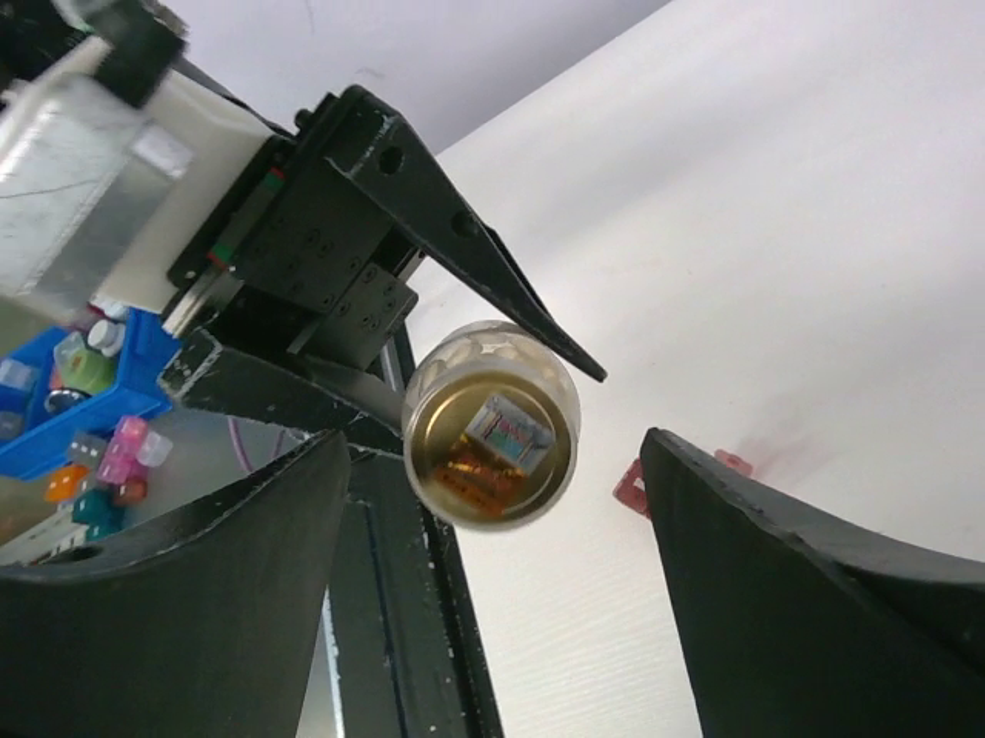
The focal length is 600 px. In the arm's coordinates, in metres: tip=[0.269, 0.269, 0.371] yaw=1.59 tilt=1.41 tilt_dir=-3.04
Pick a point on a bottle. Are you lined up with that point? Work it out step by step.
Bottle: at (493, 431)
Where the gripper would land, going straight down: (494, 440)
Gap right in the picture ≈ 0.005 m
Gap up in the picture ≈ -0.003 m
Picture right, in the arm's axes = (cos(yaw), sin(yaw)) = (cos(1.59), sin(1.59)) = (-0.019, 1.000)
Picture up, in the arm's axes = (-sin(yaw), cos(yaw)) = (-1.000, -0.019)
Move = gap right × picture right + gap up × picture up = 0.005 × (-0.019, 1.000) + (-0.003) × (-1.000, -0.019) = (0.003, 0.005) m
Target = tip + move = (0.269, 0.269) + (0.003, 0.005) = (0.272, 0.274) m
Length of the move = √(0.003² + 0.005²) = 0.006 m
Lined up (within 0.02 m)? 0.006 < 0.02, so yes
